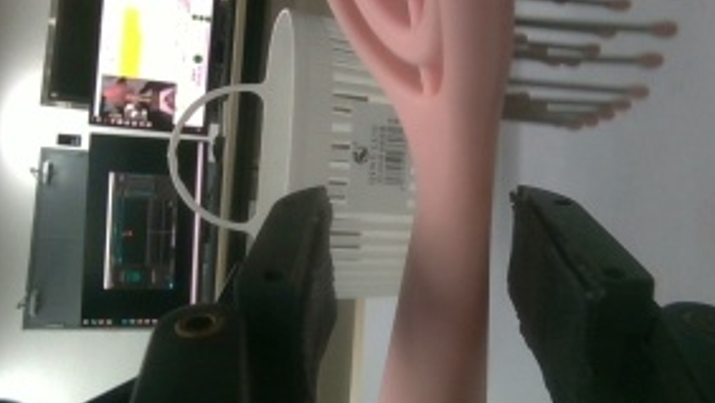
In this image, the depth of the point at 597,214 is roughly 19.6 centimeters.
The z-distance from the camera to the point at 465,67 is 8.8 centimeters.
Measured from the camera, the closer of the point at 701,399 and the point at 320,272 is the point at 701,399.
The point at 609,356 lies at roughly 7.2 centimeters from the camera.
